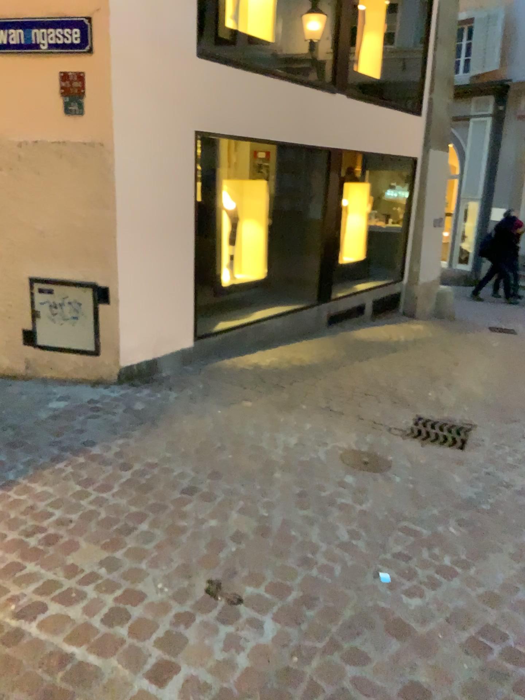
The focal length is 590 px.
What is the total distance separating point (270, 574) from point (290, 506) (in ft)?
1.81

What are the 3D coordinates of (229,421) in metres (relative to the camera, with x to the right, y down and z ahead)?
(-0.20, 0.51, 3.77)

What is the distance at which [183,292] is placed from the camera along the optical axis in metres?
4.67

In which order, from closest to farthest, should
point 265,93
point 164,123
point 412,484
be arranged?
point 412,484
point 164,123
point 265,93

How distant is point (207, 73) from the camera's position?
447 cm

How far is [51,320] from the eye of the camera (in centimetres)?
434

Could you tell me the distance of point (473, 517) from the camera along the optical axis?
9.01 feet

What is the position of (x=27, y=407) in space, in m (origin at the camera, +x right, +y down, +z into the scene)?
(-1.53, 0.43, 3.83)

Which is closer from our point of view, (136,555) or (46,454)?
(136,555)

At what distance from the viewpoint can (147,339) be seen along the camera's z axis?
4.53m

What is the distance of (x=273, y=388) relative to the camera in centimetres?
449

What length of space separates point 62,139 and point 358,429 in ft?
9.14

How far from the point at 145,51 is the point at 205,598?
347 centimetres

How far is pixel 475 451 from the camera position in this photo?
3551mm

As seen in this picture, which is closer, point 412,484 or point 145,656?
point 145,656

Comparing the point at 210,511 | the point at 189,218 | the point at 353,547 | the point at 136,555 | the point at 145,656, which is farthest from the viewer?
the point at 189,218

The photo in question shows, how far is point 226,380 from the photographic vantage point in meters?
4.57

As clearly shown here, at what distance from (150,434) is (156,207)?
5.70 feet

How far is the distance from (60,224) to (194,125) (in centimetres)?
125

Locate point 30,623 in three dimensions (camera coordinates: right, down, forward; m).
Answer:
(-0.75, 0.91, 1.89)

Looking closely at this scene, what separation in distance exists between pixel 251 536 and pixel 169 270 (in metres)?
2.52

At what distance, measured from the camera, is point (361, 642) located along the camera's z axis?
74.8 inches

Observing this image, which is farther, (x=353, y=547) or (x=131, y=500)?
(x=131, y=500)
